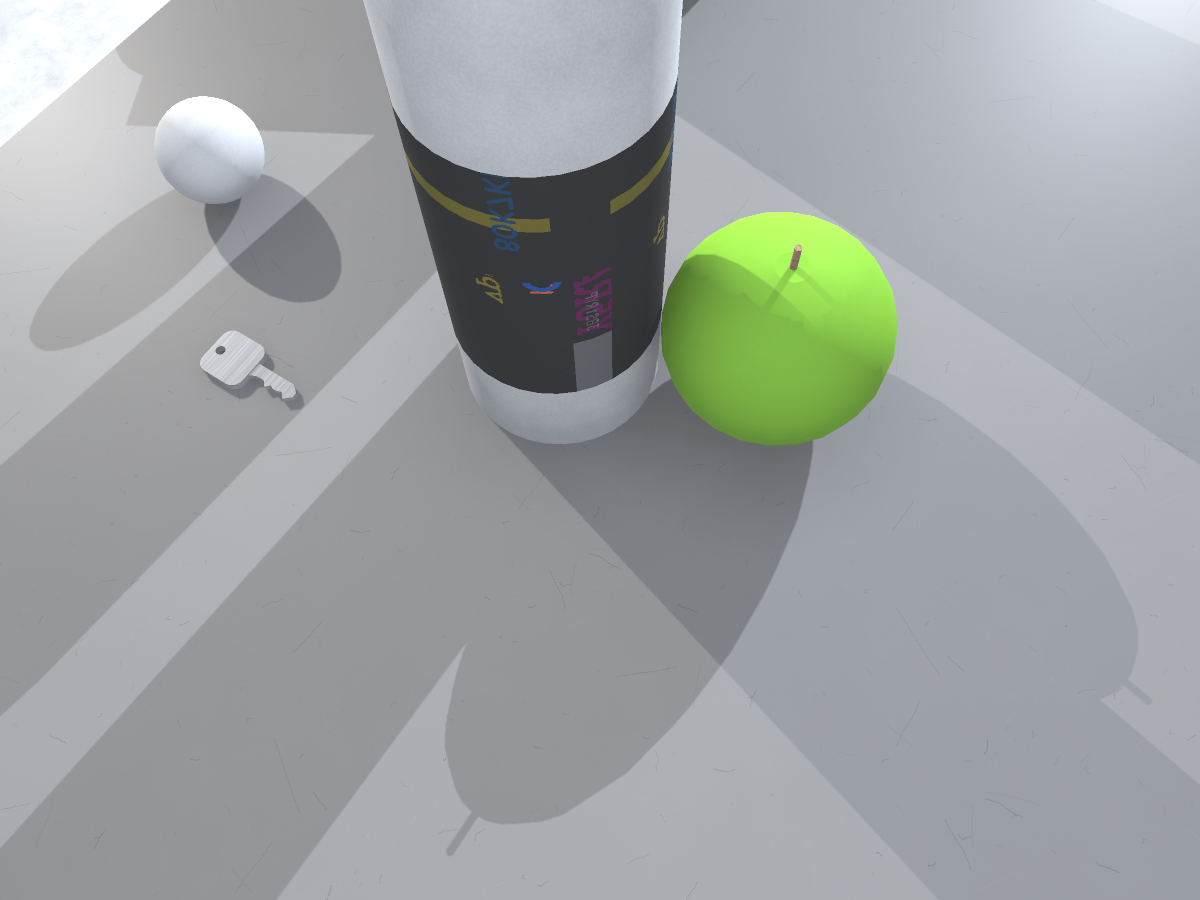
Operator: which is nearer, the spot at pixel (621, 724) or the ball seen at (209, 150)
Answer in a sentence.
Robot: Measured from the camera, the closer of the spot at pixel (621, 724) and the ball seen at (209, 150) is the spot at pixel (621, 724).
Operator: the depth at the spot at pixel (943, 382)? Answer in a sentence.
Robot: Judging by eye, the spot at pixel (943, 382) is 38.9cm from the camera.
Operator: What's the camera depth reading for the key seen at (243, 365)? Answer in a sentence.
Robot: Along the camera's viewing axis, the key seen at (243, 365) is 39.4cm out.
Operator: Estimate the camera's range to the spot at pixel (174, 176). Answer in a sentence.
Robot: From the lens, the spot at pixel (174, 176) is about 40.5cm away.
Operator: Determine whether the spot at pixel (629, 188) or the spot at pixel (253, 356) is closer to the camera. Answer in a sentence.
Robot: Of the spot at pixel (629, 188) and the spot at pixel (253, 356), nearest the camera position is the spot at pixel (629, 188).
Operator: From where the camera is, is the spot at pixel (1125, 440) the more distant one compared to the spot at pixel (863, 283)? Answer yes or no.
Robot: Yes.
